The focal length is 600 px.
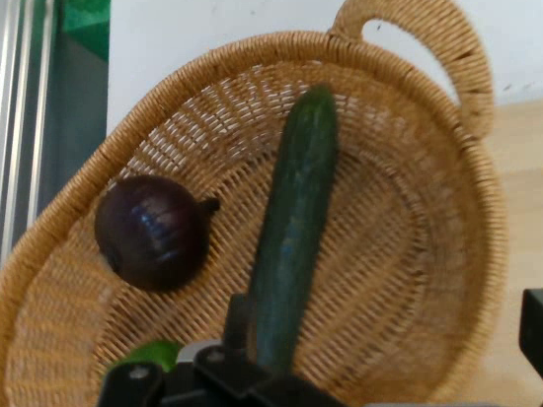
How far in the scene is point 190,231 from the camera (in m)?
0.382

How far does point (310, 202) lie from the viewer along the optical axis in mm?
369

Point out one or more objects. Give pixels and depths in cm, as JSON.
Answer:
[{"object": "cucumber", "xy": [292, 228], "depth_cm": 36.3}, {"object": "onion", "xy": [152, 232], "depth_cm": 37.1}]

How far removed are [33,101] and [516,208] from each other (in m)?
0.491

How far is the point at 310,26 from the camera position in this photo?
1.553 feet

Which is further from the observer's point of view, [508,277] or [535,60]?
[535,60]

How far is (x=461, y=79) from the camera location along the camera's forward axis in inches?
11.36

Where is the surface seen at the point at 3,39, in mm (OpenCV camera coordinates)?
(-276, -169, 623)

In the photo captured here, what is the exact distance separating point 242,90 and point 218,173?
6.8cm

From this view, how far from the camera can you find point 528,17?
0.406 meters

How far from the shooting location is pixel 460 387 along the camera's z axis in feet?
0.949

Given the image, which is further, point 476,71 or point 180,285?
point 180,285

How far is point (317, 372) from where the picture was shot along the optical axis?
1.258 feet

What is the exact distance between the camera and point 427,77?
0.327m

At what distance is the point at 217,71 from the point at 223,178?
0.084 m

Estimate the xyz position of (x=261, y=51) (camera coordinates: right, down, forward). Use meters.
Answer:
(-0.007, -0.096, 0.378)

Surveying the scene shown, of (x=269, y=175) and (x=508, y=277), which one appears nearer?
(x=508, y=277)

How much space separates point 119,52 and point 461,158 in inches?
13.50
